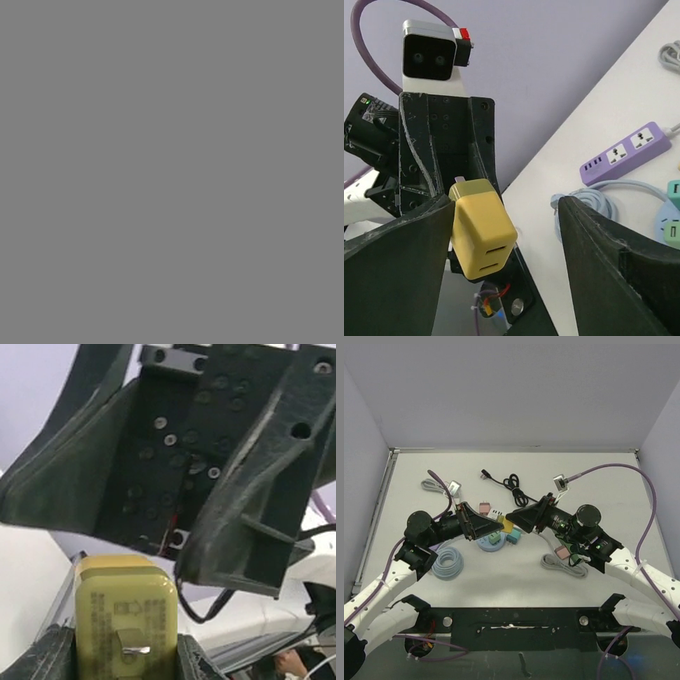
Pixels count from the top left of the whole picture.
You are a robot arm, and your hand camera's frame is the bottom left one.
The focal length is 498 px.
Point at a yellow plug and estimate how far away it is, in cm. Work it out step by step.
Location: (126, 659)
Edge pixels: (76, 639), (176, 639)
Apparent size = 176 - 76 = 100 px
Actual size: about 2.5 cm
Distance from the camera = focal length * actual size / apparent size = 498 * 2.5 / 100 = 12.4 cm
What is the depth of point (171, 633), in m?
0.127
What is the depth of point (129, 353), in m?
0.208
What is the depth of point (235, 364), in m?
0.210
